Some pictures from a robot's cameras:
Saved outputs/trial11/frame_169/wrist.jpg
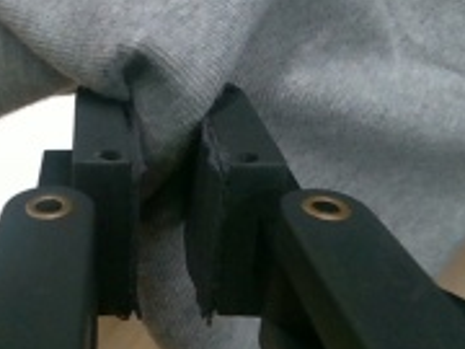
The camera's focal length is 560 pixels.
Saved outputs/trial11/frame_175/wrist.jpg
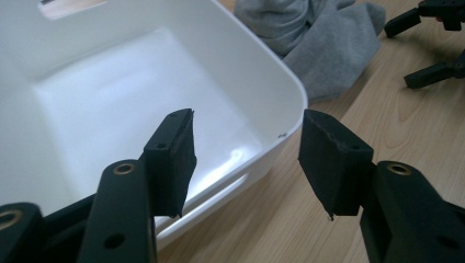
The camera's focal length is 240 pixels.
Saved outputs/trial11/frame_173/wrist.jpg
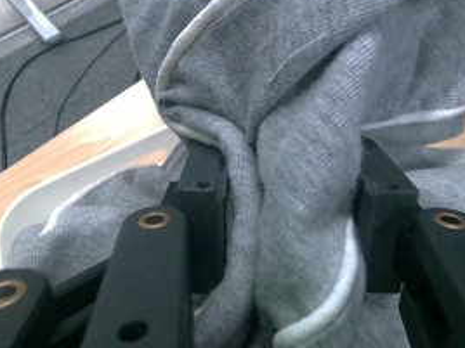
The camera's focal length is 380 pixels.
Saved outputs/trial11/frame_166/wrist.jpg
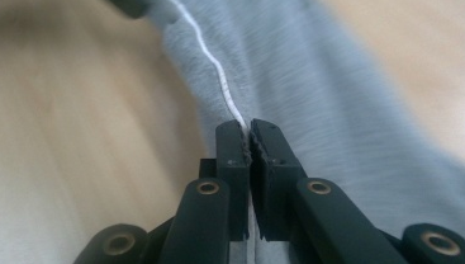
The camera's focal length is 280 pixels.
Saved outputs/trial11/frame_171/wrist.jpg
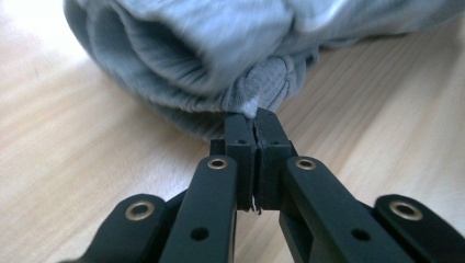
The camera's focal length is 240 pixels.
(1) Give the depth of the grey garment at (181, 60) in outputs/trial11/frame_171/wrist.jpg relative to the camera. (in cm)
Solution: roughly 10.3 centimetres
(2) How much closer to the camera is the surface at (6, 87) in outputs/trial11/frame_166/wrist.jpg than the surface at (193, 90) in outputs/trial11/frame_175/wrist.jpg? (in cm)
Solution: 6.7 centimetres
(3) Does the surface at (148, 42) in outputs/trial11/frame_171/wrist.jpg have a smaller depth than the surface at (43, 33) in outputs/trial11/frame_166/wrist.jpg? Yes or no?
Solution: yes
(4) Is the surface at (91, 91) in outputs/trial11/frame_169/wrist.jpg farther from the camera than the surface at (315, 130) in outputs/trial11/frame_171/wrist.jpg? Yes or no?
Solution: no
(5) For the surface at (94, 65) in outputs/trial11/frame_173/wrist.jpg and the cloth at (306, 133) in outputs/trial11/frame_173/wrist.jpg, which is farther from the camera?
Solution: the surface at (94, 65) in outputs/trial11/frame_173/wrist.jpg
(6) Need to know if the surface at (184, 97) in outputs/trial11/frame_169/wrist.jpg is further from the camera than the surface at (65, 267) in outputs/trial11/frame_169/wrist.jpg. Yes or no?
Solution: yes
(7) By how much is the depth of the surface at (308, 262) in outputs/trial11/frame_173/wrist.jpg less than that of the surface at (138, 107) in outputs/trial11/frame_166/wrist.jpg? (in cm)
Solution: 14.0 centimetres
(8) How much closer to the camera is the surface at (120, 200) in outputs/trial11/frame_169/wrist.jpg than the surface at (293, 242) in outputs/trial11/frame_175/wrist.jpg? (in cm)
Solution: 12.3 centimetres
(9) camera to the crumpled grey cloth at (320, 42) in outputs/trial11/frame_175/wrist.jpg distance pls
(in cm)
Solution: roughly 23.8 centimetres
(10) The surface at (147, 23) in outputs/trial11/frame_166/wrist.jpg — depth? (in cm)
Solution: roughly 25.9 centimetres
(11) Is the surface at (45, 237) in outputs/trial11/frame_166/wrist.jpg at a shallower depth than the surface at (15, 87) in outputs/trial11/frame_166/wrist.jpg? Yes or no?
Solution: yes
